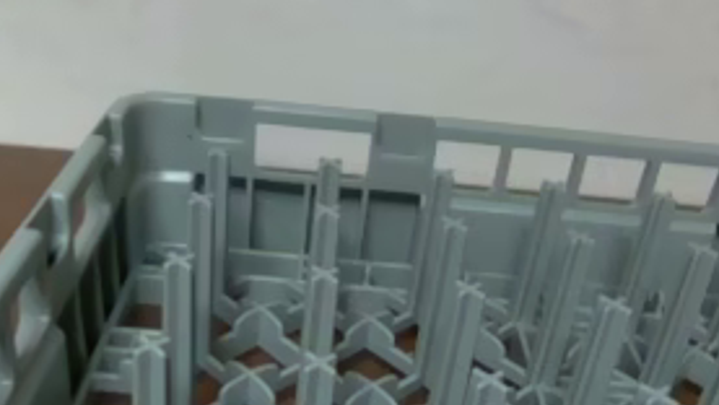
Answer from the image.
Q1. Please report the distance between the lens and the spot at (289, 232). I need it in inches. Roughly is fine.
A1. 19 inches.

Q2. For my depth test, please say which of the spot at (115, 268) and the spot at (232, 250) is the farther object.
A2. The spot at (232, 250).

Q3. how far away is the spot at (289, 232) from the spot at (608, 144)
I need it in inches. Roughly is fine.
A3. 7 inches.

Q4. What's the depth of the spot at (608, 144) in this frame (inches)? Roughly is fine.
A4. 18 inches.

Q5. Please report the distance between the lens and the spot at (634, 279). I need it in inches. Roughly is fine.
A5. 17 inches.

Q6. Distance from the spot at (211, 105) to the spot at (232, 250) (inches)? Roughly is fine.
A6. 3 inches.

